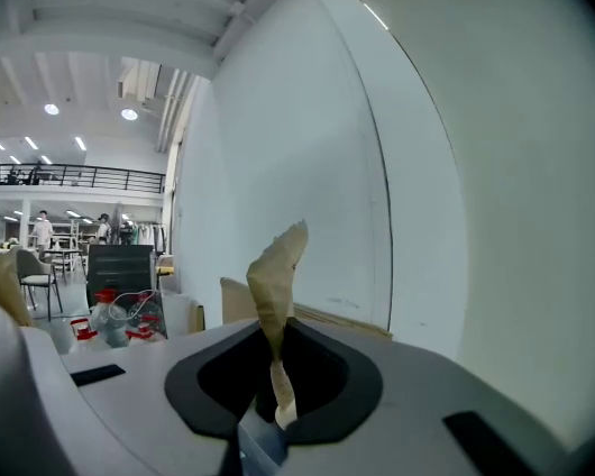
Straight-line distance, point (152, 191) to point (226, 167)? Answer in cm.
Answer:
Close to 571.1 cm.
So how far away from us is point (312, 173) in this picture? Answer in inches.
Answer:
Approximately 13.6 in.
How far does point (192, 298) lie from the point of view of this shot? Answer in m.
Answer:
It's roughly 1.061 m from the lens.
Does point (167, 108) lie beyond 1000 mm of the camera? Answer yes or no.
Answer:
yes
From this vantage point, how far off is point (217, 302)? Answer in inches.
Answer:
It's 27.8 in away.
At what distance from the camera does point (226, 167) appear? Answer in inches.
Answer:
It's about 26.7 in away.
